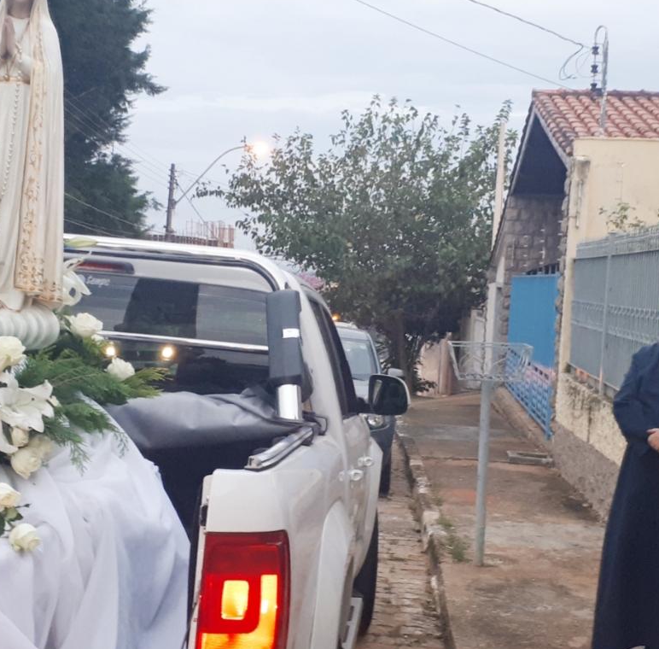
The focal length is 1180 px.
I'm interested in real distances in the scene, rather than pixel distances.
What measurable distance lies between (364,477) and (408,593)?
2.71 metres

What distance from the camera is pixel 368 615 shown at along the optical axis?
635 cm

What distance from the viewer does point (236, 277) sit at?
491 centimetres

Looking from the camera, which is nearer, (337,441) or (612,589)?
(337,441)

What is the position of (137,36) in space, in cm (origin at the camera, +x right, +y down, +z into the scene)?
(-516, -773, 3129)

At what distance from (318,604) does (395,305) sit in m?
23.2

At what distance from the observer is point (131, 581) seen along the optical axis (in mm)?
2978

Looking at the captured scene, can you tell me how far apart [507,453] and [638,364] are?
319 inches

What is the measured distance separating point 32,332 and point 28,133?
734mm

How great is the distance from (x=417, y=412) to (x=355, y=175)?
869cm

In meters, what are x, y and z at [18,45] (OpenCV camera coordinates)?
(-1.12, -1.01, 4.21)

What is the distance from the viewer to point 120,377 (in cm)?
374

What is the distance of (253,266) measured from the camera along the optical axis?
4558mm

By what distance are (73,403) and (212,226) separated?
1826 inches

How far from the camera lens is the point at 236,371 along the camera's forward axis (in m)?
5.00

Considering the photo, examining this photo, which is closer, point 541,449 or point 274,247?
point 541,449

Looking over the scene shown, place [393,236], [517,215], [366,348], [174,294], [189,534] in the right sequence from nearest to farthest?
1. [189,534]
2. [174,294]
3. [366,348]
4. [517,215]
5. [393,236]

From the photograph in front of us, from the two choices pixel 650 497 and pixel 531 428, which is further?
pixel 531 428

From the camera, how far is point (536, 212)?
68.3ft

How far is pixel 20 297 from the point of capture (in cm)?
406

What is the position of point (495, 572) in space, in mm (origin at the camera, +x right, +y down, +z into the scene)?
(1061, 1585, 7571)

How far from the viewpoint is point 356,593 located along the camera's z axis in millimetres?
6024

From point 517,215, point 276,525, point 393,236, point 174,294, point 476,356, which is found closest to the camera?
point 276,525
